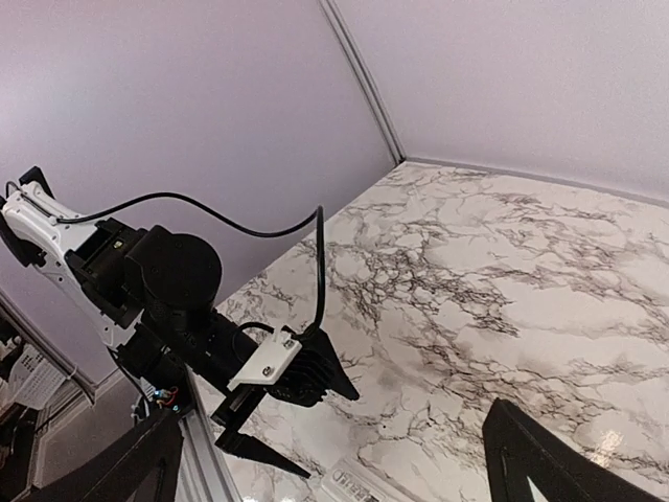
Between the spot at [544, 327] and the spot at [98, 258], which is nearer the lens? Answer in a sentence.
The spot at [98, 258] is in front.
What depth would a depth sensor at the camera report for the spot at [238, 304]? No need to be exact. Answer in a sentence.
Its depth is about 74 cm.
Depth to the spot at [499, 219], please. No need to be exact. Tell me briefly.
Maybe 56 cm.
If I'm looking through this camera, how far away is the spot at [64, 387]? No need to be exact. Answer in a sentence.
Its depth is about 80 cm.
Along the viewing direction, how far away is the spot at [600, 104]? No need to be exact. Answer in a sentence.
That's 42 cm.
